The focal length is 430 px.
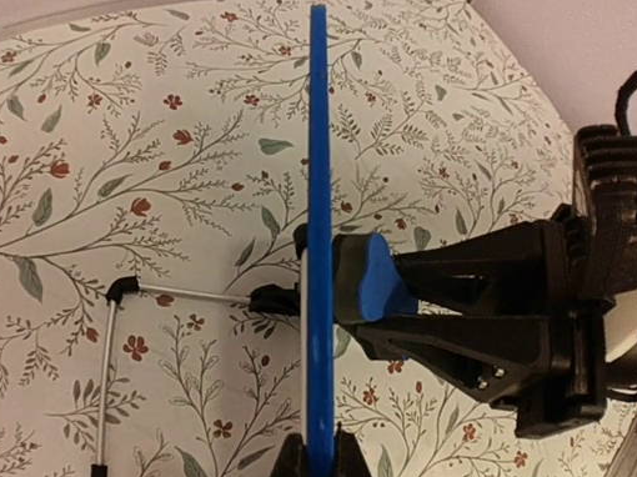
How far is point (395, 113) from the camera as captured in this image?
17.79 inches

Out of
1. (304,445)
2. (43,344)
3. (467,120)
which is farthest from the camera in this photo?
(467,120)

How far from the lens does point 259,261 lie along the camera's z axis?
0.321 metres

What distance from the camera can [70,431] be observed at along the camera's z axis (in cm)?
22.1

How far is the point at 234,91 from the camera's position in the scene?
0.379m

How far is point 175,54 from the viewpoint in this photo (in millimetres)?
371

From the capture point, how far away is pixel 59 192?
0.279 metres

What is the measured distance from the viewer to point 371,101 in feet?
1.456

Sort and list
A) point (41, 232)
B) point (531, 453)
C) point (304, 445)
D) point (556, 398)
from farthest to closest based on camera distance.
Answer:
point (531, 453), point (41, 232), point (556, 398), point (304, 445)

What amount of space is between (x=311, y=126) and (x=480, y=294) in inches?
5.17

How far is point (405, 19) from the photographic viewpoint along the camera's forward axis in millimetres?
555

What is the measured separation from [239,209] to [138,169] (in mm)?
88

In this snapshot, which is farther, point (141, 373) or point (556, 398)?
point (141, 373)

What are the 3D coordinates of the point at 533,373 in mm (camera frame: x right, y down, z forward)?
(83, 52, 144)

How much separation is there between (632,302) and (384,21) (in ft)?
1.694

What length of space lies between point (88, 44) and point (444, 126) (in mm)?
397

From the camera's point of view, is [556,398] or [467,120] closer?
[556,398]

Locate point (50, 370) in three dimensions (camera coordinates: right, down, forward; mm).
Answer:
(-174, 86, 231)

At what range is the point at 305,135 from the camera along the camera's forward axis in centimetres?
38.8

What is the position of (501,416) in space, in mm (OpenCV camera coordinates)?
(169, 164, 345)

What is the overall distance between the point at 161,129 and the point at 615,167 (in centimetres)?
32.8

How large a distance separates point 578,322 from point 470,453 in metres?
0.228

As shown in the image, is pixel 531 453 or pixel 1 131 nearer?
pixel 1 131
